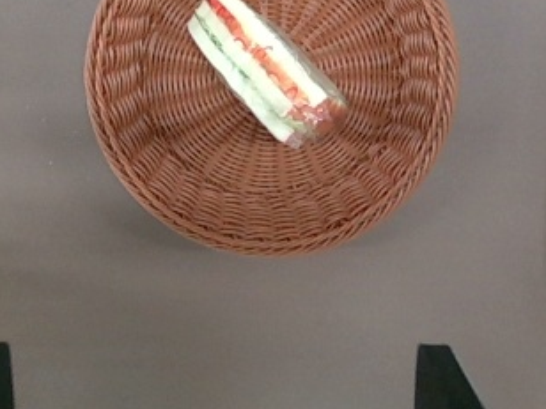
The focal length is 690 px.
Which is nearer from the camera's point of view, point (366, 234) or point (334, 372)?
point (366, 234)

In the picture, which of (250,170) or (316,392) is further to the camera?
(316,392)

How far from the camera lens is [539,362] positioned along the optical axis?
684 mm

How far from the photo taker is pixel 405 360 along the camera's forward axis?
0.68 m

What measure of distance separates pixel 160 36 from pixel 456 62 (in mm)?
243

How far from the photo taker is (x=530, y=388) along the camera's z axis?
2.274 feet

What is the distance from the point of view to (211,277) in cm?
64.8

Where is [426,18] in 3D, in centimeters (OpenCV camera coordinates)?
(12.1, -14.7, 52.8)

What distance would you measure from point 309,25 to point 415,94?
105 millimetres

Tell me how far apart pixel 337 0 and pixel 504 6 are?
0.480 ft

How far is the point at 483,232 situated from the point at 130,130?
1.091 ft

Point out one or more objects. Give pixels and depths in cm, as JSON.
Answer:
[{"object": "basket", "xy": [140, 128], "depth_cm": 57.7}, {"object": "sandwich", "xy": [268, 64], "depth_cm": 48.6}]

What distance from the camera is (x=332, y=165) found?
1.976 feet

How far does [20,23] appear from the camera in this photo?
57.0cm

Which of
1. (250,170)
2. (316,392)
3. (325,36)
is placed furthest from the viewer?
(316,392)

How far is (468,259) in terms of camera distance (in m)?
0.65

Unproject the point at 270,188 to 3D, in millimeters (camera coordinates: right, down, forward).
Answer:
(-2, -15, 607)

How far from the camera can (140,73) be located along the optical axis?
1.879ft
